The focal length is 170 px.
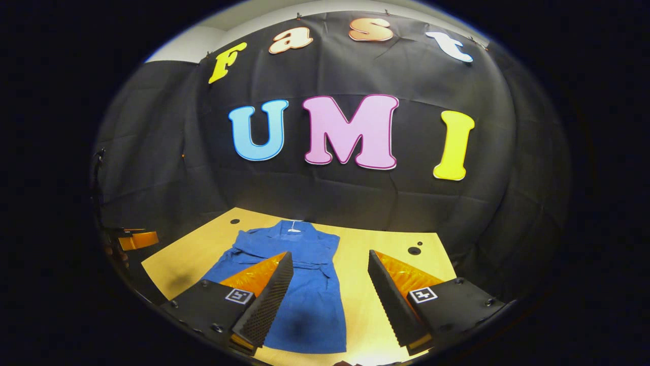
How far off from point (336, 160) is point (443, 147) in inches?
17.05

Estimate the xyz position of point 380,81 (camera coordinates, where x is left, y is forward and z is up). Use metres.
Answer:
(-0.200, 0.458, 0.447)

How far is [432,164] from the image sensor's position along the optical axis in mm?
530

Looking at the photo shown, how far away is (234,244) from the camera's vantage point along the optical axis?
21.19 inches

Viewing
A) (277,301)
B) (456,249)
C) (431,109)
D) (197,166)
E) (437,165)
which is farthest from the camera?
(197,166)

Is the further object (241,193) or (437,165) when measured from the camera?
(241,193)

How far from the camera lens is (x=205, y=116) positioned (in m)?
0.72

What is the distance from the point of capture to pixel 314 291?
0.36m

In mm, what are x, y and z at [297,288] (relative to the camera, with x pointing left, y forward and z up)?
(81, 370, -324)

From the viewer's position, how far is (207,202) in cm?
90.0

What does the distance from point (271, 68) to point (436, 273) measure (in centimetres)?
118.5

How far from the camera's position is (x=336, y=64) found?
1.552 feet

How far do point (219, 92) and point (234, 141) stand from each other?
0.39m

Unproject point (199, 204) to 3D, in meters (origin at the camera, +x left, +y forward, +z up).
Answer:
(0.864, 0.860, -0.133)

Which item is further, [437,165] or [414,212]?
[414,212]

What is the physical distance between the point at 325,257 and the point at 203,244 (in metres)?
0.52

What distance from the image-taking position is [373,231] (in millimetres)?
719

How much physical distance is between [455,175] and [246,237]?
928 millimetres

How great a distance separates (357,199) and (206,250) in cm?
68.9

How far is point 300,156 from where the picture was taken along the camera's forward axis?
680 millimetres

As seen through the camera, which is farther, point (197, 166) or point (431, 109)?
point (197, 166)

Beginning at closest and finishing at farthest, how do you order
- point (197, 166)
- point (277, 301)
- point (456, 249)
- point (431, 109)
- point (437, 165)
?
point (277, 301), point (431, 109), point (437, 165), point (456, 249), point (197, 166)

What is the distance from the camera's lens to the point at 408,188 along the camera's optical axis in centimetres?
60.0
